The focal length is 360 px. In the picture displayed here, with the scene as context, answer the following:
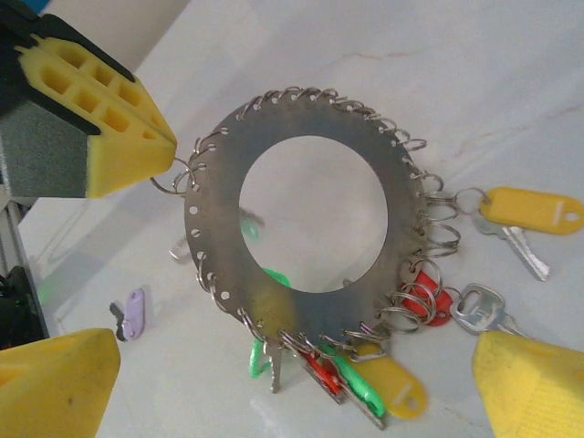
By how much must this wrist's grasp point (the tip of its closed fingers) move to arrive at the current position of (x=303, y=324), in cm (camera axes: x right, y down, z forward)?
(0.5, 2.0, 8.9)

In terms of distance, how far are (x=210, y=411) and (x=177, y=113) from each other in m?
0.35

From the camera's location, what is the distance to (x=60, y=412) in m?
0.07

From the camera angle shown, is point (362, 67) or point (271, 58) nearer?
point (362, 67)

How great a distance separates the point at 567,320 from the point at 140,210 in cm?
38.2

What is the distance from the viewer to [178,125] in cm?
43.8

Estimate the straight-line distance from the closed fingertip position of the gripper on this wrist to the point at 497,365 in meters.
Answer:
0.05

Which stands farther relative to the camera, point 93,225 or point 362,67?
point 93,225

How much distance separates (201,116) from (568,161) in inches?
13.92

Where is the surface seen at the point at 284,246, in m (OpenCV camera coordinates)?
(-0.005, 0.021, 0.272)

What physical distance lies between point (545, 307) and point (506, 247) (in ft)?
0.11

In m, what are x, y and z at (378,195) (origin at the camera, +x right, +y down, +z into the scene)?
(0.061, -0.016, 0.248)

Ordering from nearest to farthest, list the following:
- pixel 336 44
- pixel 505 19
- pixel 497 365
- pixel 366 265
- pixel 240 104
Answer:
pixel 497 365 → pixel 366 265 → pixel 505 19 → pixel 336 44 → pixel 240 104

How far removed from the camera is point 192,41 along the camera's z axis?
525mm

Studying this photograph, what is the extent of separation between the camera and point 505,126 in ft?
0.73

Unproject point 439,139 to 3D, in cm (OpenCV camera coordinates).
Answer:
(10.1, -5.4, 24.2)

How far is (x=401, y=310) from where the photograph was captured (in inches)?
7.83

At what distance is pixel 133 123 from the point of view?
0.15 metres

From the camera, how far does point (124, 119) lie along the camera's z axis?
5.80 inches

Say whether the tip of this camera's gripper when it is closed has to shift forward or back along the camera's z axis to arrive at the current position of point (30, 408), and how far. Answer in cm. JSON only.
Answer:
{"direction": "back", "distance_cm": 2.8}

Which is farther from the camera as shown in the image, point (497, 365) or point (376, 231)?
point (376, 231)

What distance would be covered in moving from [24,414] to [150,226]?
1.078ft

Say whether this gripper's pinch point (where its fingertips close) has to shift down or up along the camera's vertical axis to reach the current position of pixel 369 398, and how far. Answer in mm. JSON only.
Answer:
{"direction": "down", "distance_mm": 61}

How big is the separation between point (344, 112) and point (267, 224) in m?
0.12

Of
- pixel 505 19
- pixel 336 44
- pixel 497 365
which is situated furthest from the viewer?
pixel 336 44

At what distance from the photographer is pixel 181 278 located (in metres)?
0.32

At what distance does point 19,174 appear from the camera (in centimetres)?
14.2
